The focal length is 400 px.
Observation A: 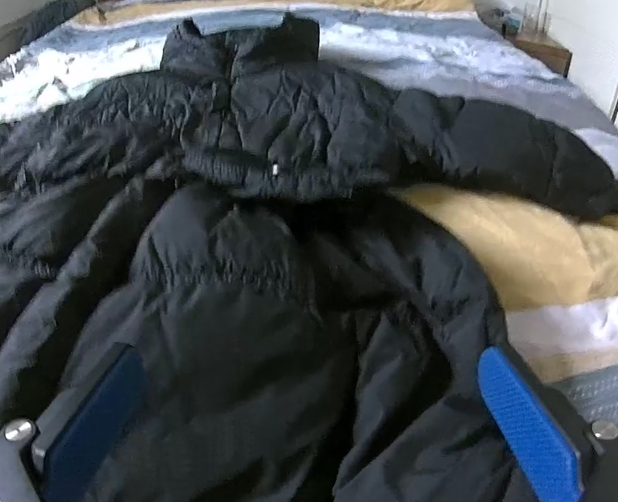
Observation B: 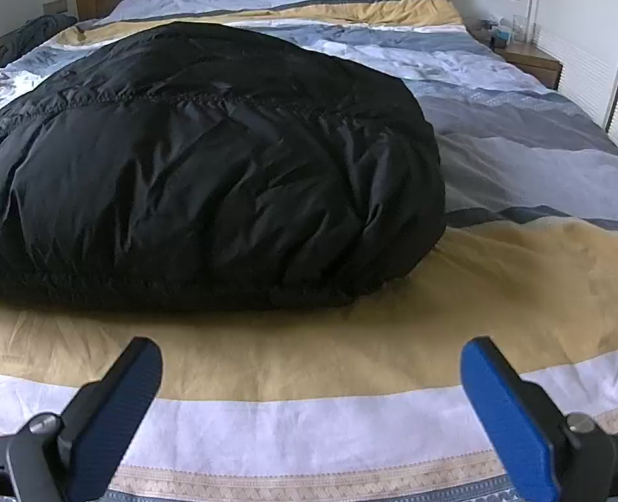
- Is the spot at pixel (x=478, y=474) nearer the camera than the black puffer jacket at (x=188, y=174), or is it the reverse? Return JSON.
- {"estimate": "spot at pixel (x=478, y=474)"}
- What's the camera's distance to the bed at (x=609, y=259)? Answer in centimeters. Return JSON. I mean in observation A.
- {"estimate_cm": 34.5}
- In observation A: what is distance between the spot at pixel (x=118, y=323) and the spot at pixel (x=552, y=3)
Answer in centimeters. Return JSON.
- {"estimate_cm": 226.1}
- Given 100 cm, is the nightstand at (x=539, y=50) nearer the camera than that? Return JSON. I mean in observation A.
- {"estimate": false}
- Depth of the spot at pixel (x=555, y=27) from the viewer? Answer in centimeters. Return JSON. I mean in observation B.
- {"estimate_cm": 141.4}
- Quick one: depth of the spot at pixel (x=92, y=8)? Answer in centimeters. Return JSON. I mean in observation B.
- {"estimate_cm": 154.5}
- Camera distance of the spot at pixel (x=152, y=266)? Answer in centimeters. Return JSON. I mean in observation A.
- {"estimate_cm": 26.1}
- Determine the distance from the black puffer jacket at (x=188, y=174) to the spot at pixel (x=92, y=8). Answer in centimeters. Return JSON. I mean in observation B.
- {"estimate_cm": 202.5}
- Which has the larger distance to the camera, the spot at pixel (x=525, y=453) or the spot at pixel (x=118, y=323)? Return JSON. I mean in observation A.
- {"estimate": "spot at pixel (x=118, y=323)"}
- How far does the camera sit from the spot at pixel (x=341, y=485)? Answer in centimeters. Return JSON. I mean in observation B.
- {"estimate_cm": 21.3}
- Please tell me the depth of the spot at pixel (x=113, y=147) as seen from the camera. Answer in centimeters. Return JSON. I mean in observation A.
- {"estimate_cm": 39.3}
